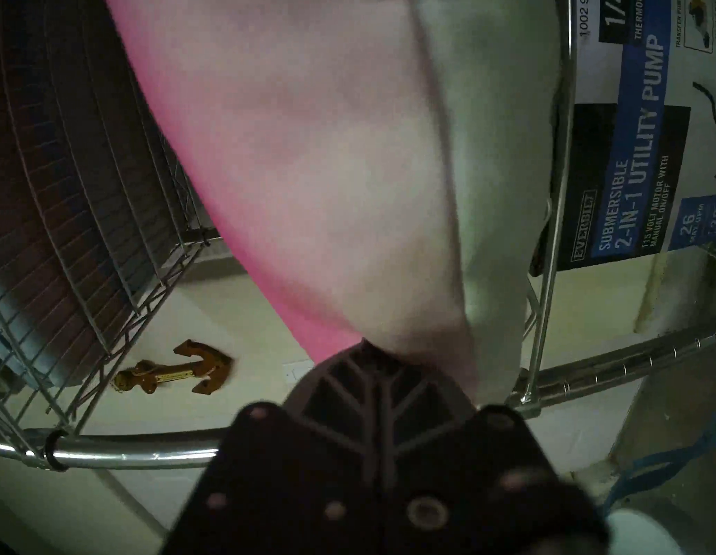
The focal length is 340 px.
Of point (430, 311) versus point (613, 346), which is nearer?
point (430, 311)

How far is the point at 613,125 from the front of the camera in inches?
6.63

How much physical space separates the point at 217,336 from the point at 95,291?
18.40 inches

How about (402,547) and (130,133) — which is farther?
(130,133)

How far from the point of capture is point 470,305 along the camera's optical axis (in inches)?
3.42

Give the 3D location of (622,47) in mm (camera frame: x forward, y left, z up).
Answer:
(145, -145, 126)

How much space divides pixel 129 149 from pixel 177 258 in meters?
0.18

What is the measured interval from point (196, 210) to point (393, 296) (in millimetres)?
603

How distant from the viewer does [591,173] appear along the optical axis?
0.601ft

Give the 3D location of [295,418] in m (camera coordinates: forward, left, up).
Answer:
(0.074, 0.014, -0.031)

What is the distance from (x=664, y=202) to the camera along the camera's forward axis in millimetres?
198

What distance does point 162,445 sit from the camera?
0.715ft

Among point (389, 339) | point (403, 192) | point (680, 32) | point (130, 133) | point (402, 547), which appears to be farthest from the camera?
point (130, 133)

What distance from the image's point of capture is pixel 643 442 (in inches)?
44.74

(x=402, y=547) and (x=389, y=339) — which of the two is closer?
(x=402, y=547)

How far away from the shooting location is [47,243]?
0.28 meters

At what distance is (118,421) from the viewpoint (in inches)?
36.05

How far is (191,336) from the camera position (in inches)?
30.94

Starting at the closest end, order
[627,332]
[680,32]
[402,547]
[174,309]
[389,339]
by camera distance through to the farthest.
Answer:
1. [402,547]
2. [389,339]
3. [680,32]
4. [174,309]
5. [627,332]

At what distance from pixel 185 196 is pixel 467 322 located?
0.60m

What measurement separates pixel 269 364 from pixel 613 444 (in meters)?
1.50

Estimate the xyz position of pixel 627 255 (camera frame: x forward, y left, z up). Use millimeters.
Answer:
(218, -196, 14)

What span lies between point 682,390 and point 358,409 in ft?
4.69
